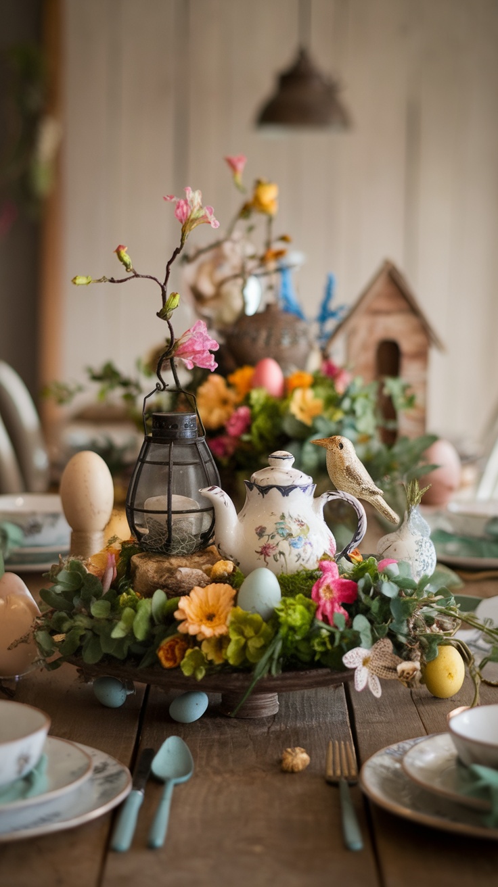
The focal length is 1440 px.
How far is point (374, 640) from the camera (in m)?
1.564
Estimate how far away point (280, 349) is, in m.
2.516
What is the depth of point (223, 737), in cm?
156.8
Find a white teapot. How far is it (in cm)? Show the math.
Location: (279, 520)
Opposite edges: (215, 519), (366, 520)
Apparent size = sqrt((366 - 215)**2 + (520 - 519)**2) = 151 px
Actual size ~ 17.3 cm
Depth = focal length * actual size / apparent size = 1440 * 17.3 / 151 = 165.0 cm
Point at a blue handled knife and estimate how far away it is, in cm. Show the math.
Location: (132, 804)
Opposite edges: (118, 852), (149, 748)
Apparent size = sqrt((149 - 118)**2 + (852 - 748)**2) = 109 px
Actual size ~ 10.4 cm
Depth = focal length * actual size / apparent size = 1440 * 10.4 / 109 = 137.4 cm
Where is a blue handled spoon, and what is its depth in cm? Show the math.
Location: (171, 775)
Opposite edges: (154, 847), (178, 736)
Apparent size = sqrt((178 - 154)**2 + (847 - 736)**2) = 114 px
Actual size ~ 11.6 cm
Depth = focal length * actual size / apparent size = 1440 * 11.6 / 114 = 146.5 cm
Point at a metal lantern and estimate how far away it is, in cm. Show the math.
Location: (172, 485)
Opposite edges: (168, 553), (178, 389)
Apparent size = sqrt((178 - 168)**2 + (553 - 389)**2) = 164 px
Actual size ~ 19.2 cm
Depth = focal length * actual size / apparent size = 1440 * 19.2 / 164 = 168.6 cm
